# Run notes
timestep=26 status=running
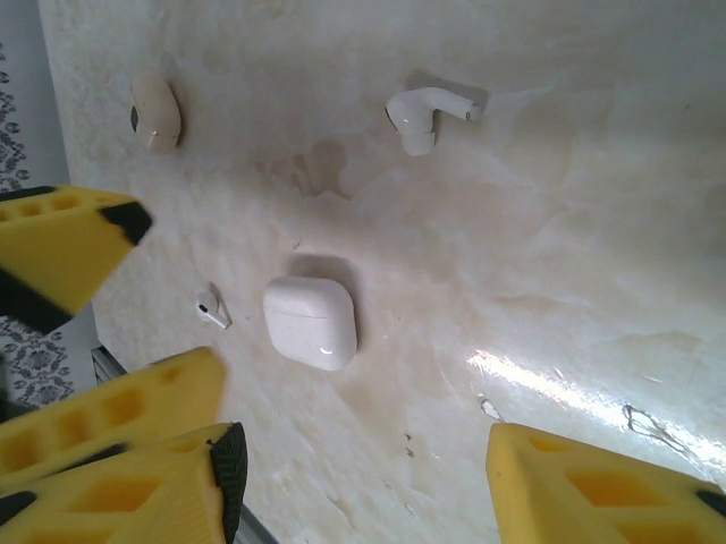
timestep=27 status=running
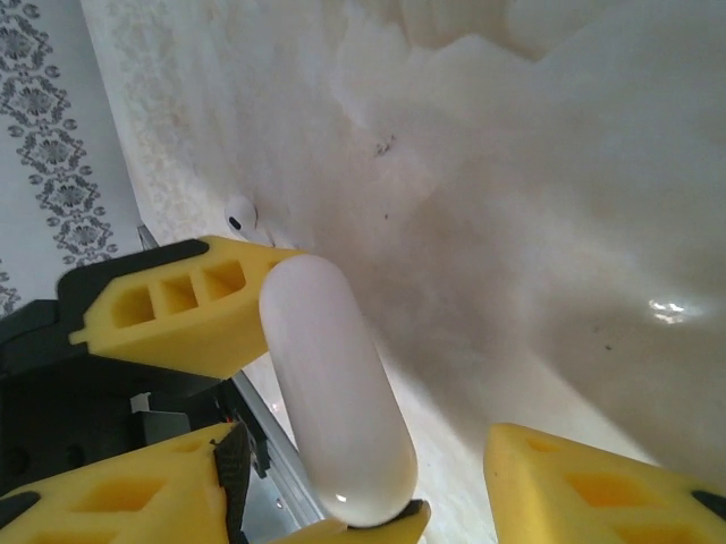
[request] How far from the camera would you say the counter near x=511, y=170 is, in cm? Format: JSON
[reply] {"answer_cm": 9.3}
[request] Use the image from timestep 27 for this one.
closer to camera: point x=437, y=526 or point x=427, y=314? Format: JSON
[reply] {"answer": "point x=427, y=314"}
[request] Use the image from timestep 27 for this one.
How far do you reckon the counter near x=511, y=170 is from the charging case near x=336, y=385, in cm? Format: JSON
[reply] {"answer_cm": 5.7}
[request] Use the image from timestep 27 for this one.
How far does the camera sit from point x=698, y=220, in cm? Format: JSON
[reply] {"answer_cm": 6.8}
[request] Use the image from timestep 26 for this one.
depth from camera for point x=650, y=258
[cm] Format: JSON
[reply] {"answer_cm": 11.9}
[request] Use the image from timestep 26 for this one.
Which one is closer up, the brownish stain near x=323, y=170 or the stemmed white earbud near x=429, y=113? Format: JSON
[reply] {"answer": "stemmed white earbud"}
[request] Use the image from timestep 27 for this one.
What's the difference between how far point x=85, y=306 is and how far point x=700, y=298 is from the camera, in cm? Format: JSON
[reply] {"answer_cm": 3.9}
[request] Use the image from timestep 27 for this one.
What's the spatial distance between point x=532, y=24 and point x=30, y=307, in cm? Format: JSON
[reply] {"answer_cm": 13.0}
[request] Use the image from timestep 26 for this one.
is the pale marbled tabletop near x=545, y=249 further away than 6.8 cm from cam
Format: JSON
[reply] {"answer": true}
